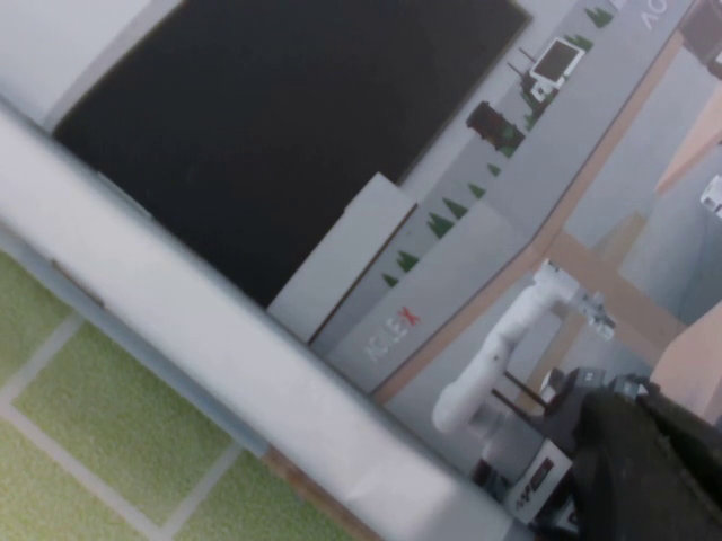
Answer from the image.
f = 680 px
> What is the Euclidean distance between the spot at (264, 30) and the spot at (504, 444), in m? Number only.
0.101
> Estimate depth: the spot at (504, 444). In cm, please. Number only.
13.3
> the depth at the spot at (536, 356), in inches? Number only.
5.5
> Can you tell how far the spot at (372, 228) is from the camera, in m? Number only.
0.141
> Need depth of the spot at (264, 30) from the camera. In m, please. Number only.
0.150
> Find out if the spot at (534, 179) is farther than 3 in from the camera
Yes.
